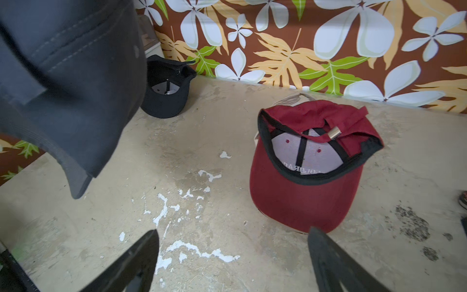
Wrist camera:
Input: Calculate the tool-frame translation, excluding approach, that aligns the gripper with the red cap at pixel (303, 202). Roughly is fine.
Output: right by 12 centimeters, then down by 12 centimeters
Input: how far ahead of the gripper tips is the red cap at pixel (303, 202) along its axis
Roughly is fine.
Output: roughly 15 centimeters
